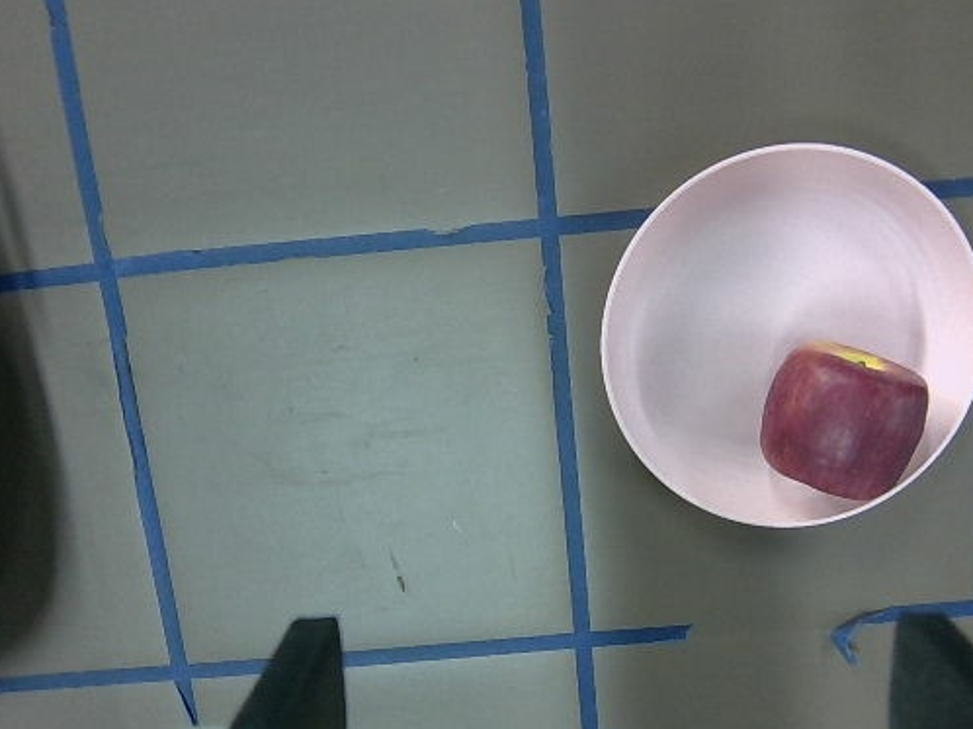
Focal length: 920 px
**Is the bowl seen at column 792, row 245 on the left or right of the gripper as seen in the photo?
(1) left (2) right**
(2)

**Say whether I should move up or down, in my camera's view, to point at the bowl seen at column 792, row 245.
(1) up (2) down**
(1)

**How far ahead of the fingertips, along the approach axis, is the bowl seen at column 792, row 245?
(1) 33.9 cm (2) 15.4 cm (3) 74.6 cm**
(1)

